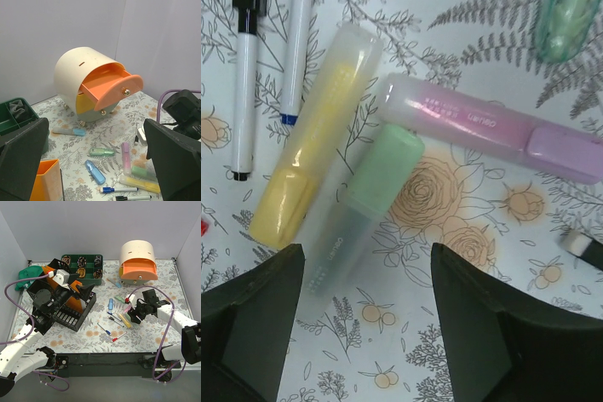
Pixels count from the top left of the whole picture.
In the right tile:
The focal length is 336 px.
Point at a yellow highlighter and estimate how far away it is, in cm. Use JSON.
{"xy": [314, 145], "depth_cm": 16.4}
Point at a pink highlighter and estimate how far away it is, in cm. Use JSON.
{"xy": [488, 128], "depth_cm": 16.2}
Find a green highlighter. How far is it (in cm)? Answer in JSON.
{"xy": [368, 196], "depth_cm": 16.6}
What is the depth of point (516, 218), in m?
0.18
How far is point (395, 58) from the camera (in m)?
0.17
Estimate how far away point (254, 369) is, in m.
0.09
